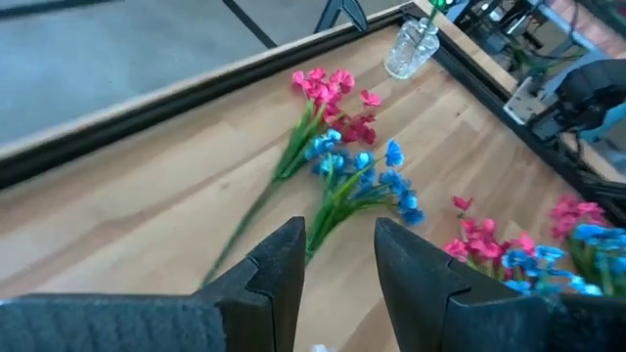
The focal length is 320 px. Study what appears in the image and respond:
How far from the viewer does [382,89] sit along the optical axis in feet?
1.813

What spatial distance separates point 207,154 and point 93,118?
12.3 cm

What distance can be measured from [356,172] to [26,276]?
1.055 feet

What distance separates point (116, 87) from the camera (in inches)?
54.17

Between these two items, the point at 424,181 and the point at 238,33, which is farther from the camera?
the point at 238,33

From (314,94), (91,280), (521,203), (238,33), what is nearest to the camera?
(91,280)

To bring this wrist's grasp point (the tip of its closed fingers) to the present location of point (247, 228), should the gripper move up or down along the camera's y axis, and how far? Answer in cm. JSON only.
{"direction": "down", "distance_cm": 3.6}

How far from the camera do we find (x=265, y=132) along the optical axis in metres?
0.421

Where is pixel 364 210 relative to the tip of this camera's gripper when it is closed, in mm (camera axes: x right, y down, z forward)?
(54, 23, 307)

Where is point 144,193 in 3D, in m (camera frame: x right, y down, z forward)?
(-0.179, 0.015, 0.330)

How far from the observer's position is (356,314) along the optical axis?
0.347 m

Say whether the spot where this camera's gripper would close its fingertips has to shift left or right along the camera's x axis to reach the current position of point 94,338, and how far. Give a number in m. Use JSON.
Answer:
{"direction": "left", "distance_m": 0.035}

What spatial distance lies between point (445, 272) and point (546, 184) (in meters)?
0.661

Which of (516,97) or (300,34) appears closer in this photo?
(516,97)

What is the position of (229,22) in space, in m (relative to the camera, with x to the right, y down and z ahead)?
(-0.499, -0.905, 1.830)

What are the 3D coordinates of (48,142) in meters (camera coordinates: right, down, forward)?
(-0.263, -0.036, 0.308)

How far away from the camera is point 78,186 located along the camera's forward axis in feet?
1.021

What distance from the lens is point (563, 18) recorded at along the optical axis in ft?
4.290

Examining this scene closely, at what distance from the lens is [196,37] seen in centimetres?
168.3

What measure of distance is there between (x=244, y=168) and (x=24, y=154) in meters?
0.209

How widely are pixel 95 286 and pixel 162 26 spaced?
1.731m

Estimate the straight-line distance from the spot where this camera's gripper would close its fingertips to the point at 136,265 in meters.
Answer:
0.266

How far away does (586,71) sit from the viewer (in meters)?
0.535

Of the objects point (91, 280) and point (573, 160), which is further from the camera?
point (573, 160)

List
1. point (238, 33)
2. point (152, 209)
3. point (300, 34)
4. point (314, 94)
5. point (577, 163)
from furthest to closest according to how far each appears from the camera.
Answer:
point (300, 34)
point (238, 33)
point (577, 163)
point (314, 94)
point (152, 209)

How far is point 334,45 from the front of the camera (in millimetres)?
556

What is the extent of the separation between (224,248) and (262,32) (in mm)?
1833
